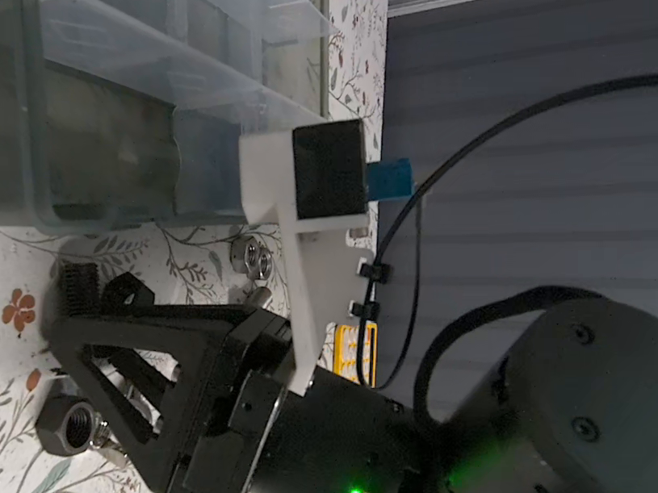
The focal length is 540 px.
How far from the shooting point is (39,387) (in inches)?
8.40

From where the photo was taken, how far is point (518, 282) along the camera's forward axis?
2.667 ft

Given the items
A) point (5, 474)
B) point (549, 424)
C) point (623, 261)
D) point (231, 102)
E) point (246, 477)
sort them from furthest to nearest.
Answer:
point (623, 261)
point (231, 102)
point (5, 474)
point (246, 477)
point (549, 424)

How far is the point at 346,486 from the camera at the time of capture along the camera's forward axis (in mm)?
195

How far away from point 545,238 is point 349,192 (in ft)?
2.212

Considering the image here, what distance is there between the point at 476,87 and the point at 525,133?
94 mm

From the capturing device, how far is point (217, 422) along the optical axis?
188 millimetres

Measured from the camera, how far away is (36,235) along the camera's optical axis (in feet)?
0.710

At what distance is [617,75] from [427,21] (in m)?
0.263

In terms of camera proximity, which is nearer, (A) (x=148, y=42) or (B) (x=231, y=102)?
(A) (x=148, y=42)

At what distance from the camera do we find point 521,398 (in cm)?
15.5

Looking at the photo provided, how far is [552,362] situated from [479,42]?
2.578ft

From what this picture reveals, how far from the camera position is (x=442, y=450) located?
19.4 cm

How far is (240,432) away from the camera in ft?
0.566

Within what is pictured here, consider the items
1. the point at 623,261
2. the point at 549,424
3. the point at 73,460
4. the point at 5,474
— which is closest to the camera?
the point at 549,424

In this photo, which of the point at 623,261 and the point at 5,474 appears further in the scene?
the point at 623,261

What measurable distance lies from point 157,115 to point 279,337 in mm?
151

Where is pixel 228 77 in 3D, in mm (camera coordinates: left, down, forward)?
(50, -74, 266)

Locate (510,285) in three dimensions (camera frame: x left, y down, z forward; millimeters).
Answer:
(-243, 57, 816)

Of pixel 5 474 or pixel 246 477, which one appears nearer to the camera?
pixel 246 477

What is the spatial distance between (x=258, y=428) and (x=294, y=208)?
74 millimetres

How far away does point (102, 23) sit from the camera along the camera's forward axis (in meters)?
0.183

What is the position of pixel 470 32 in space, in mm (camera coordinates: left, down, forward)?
(-192, -281, 880)
